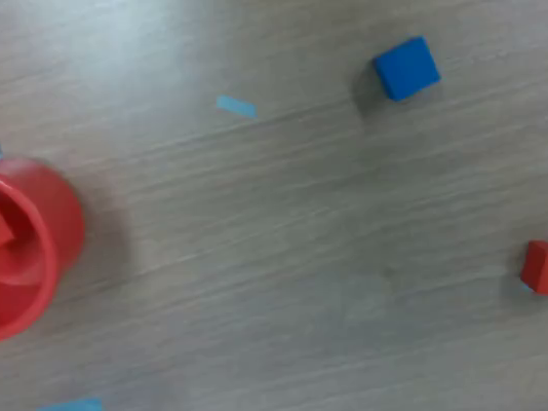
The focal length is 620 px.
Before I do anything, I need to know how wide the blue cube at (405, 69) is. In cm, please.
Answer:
About 2.8cm, judging by the image.
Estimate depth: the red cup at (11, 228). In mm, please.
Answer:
355mm.
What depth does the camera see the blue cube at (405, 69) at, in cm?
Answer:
I'd say 33.4cm.
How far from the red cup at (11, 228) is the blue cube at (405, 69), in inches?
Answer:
The distance is about 9.2in.
